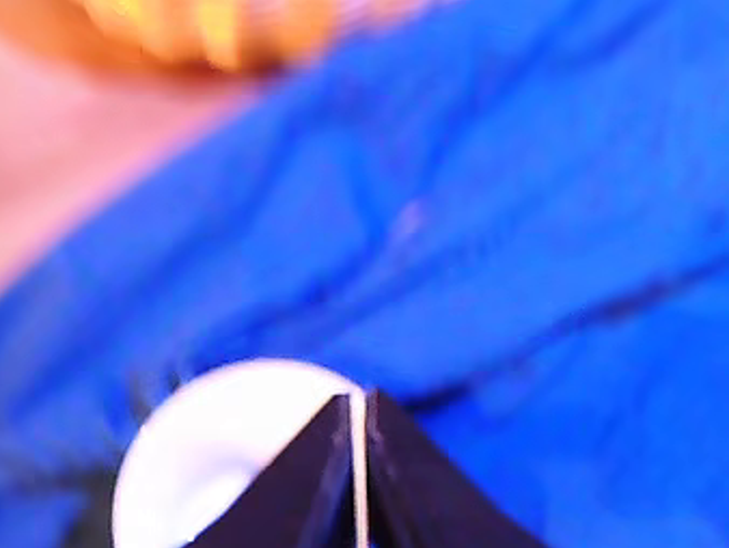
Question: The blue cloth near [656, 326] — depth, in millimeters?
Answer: The blue cloth near [656, 326] sits about 388 mm away.

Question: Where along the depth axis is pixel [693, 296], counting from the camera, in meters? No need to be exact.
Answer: Close to 0.40 m.

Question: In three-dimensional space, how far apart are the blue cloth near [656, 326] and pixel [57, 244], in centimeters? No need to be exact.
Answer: Straight line: 23 cm.

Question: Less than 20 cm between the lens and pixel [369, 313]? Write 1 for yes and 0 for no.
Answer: 0

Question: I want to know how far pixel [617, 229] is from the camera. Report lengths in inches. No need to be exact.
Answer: The depth is 14 in.

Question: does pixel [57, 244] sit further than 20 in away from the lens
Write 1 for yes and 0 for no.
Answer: 0

